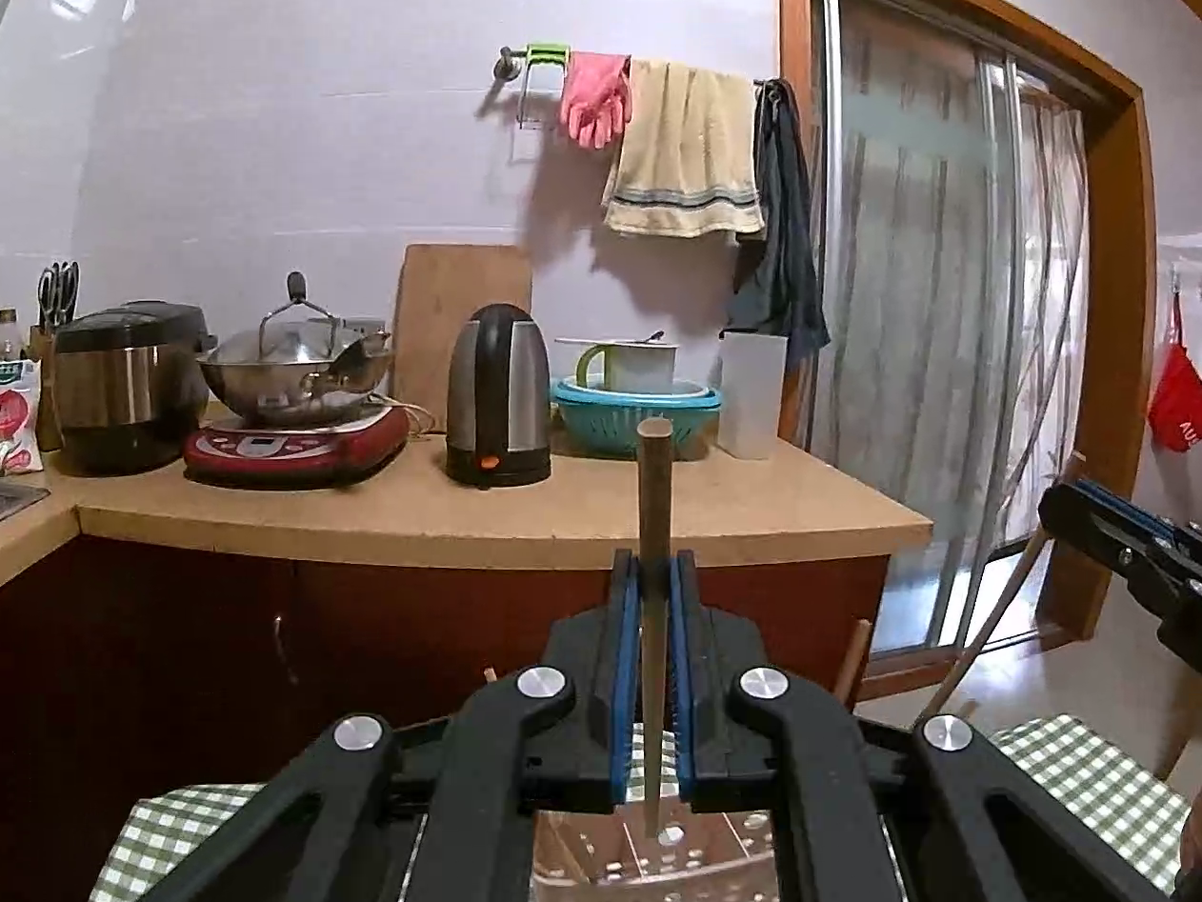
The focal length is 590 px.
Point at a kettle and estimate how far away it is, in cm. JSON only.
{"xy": [499, 370], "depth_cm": 71.0}
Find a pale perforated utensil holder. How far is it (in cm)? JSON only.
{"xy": [690, 894], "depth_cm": 24.6}
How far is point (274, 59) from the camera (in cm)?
87.8
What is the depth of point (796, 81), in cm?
109.9
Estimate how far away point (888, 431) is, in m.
1.626
